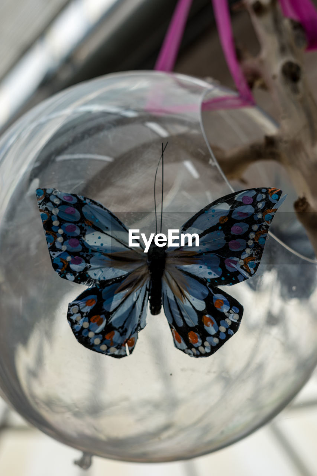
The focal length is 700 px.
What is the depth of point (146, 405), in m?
0.257
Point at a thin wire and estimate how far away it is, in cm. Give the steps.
Position in the image: (155, 198)
Edge pixels: (155, 234), (162, 142)
Size in pixels = √((162 − 155)² + (234 − 142)²) = 92 px
True size ≈ 3.1 cm
Depth = focal length × true size / size in pixels = 700 × 3.1 / 92 = 23.6 cm
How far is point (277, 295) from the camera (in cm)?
26.4
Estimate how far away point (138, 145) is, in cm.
26.4
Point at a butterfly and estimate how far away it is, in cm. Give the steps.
Position in the image: (156, 270)
Edge pixels: (59, 273), (259, 262)
Size in pixels = √((259 − 59)² + (273 − 262)²) = 200 px
True size ≈ 6.7 cm
Depth = focal length × true size / size in pixels = 700 × 6.7 / 200 = 23.4 cm
